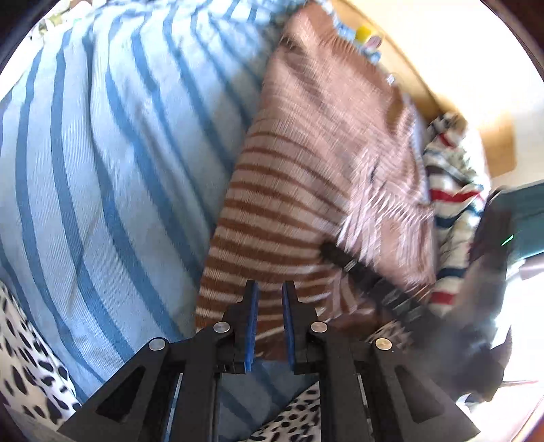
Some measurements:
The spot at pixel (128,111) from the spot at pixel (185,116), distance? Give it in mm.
60 mm
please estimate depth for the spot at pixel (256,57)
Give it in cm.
21.7 cm
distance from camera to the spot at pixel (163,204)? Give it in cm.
15.2 cm
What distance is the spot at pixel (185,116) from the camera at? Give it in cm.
16.7 cm
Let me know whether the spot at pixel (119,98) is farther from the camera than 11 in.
no
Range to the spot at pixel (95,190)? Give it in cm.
12.3 cm
